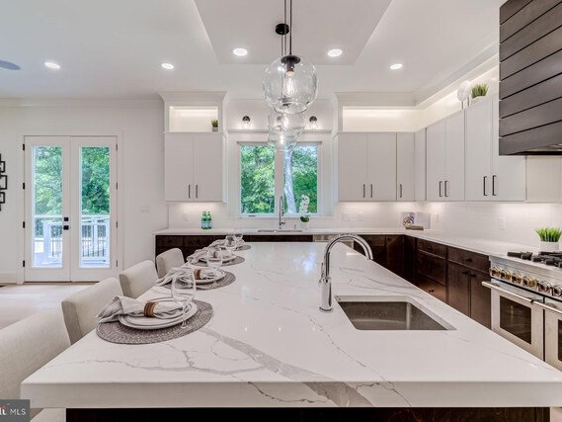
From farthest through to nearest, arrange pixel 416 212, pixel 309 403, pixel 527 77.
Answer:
pixel 416 212 → pixel 527 77 → pixel 309 403

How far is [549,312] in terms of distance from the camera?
6.11 feet

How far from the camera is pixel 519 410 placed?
740 mm

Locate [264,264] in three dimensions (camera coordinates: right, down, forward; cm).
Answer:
(-12, 37, 195)

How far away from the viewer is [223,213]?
4695 millimetres

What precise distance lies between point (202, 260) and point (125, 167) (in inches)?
140

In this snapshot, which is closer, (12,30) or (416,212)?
(12,30)

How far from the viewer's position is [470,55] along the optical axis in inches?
127

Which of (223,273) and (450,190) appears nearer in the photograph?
(223,273)

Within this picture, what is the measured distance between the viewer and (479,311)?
263 centimetres

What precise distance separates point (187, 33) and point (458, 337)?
10.5ft

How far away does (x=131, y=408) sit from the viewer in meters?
0.70

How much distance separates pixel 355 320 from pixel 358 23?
2.38 m

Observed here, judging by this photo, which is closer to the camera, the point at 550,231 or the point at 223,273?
the point at 223,273

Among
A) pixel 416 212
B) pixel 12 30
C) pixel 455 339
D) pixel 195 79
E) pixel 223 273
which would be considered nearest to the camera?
pixel 455 339

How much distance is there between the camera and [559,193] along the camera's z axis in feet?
8.27

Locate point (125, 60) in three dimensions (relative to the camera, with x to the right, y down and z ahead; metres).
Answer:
(-1.83, -1.77, 3.34)

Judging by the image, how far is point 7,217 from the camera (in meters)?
4.72

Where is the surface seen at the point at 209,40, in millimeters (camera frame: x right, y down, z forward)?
(-702, -1683, 2801)

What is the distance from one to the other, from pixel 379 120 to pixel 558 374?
15.1 feet

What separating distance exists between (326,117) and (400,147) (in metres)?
1.30

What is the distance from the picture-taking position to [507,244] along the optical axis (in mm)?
2940

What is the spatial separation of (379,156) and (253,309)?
3852mm
